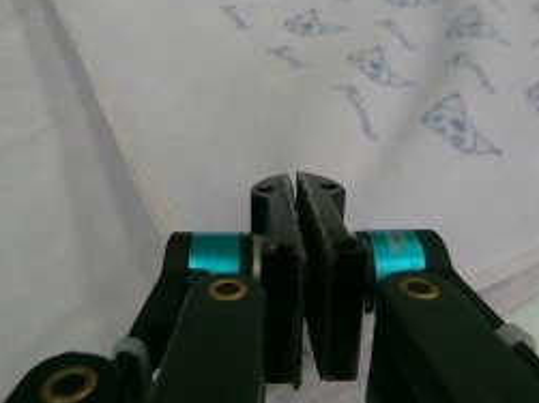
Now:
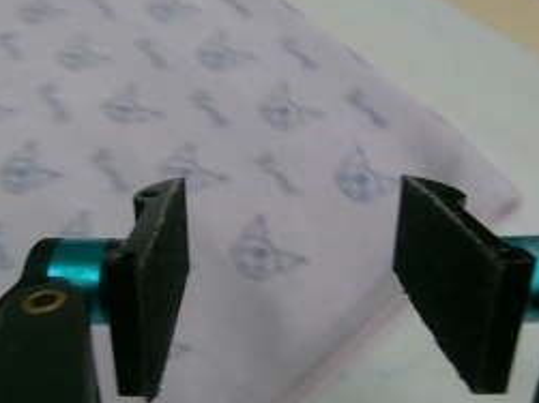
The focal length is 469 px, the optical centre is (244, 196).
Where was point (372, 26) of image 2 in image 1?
out of view
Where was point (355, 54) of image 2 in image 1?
out of view
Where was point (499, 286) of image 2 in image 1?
on the gripper
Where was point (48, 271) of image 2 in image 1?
on the gripper
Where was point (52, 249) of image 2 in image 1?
on the gripper
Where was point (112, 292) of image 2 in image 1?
on the gripper
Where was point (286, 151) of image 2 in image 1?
out of view
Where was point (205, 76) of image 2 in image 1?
out of view
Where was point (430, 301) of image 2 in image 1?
on the gripper
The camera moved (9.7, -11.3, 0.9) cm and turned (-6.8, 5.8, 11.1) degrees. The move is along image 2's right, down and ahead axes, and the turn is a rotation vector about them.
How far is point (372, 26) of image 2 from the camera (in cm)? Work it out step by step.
Same point in image 1: out of view, so can't triangulate
Depth by eye ≈ 26.6 cm
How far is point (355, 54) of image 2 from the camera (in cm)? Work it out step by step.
Same point in image 1: out of view, so can't triangulate
Depth by eye ≈ 25.6 cm
